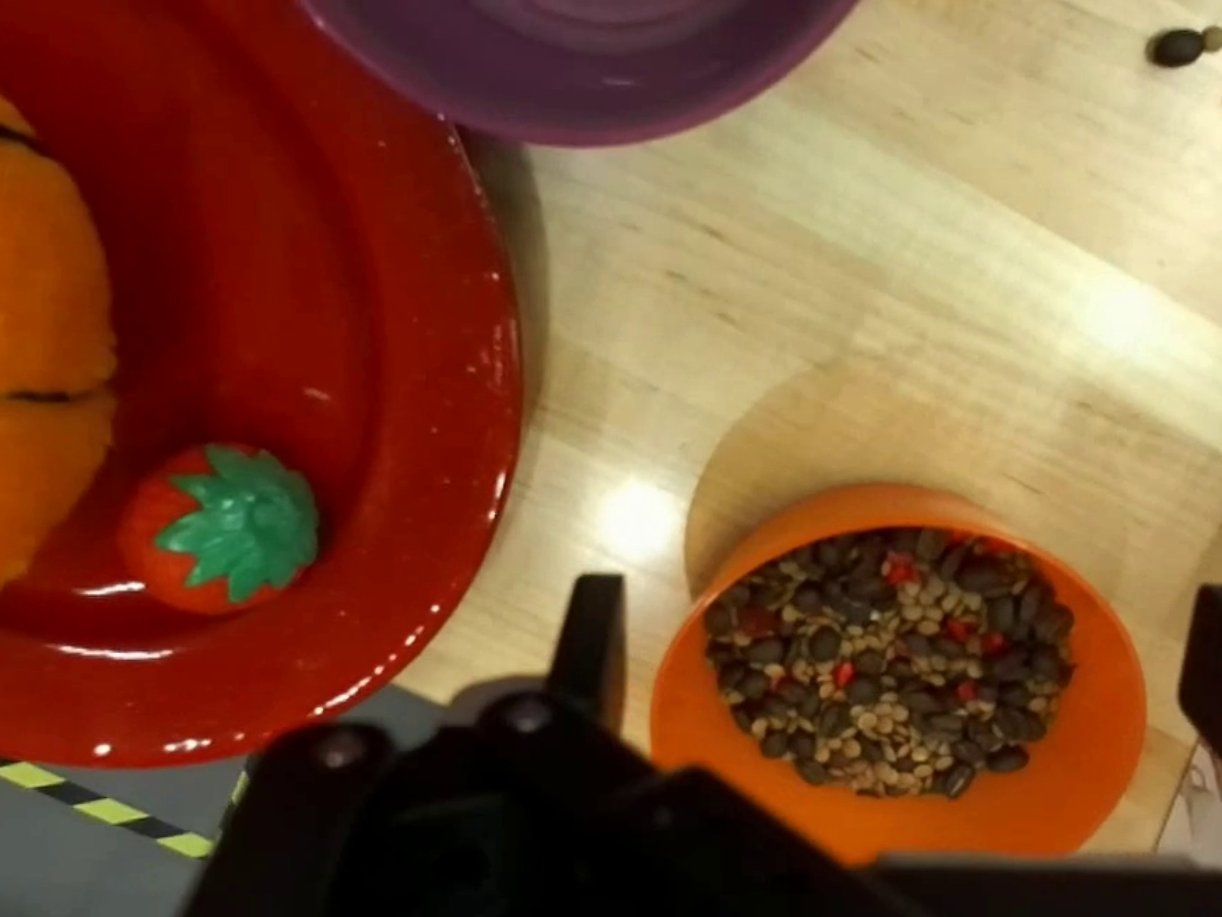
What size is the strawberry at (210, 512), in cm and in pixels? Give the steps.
Physical size ≈ 4.1 cm
Endpoints: (177, 458), (264, 600)
Apparent size = √((264 − 177)² + (600 − 458)²) = 167 px
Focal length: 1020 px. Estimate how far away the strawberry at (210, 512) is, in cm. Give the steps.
Distance = focal length × physical size ÷ apparent size = 1020 × 4.1 ÷ 167 = 25.0 cm
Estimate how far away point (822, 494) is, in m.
0.276
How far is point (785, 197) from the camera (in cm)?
24.5
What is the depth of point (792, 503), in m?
0.280
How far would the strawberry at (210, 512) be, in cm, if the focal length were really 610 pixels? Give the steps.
Distance = focal length × physical size ÷ apparent size = 610 × 4.1 ÷ 167 = 15.0 cm
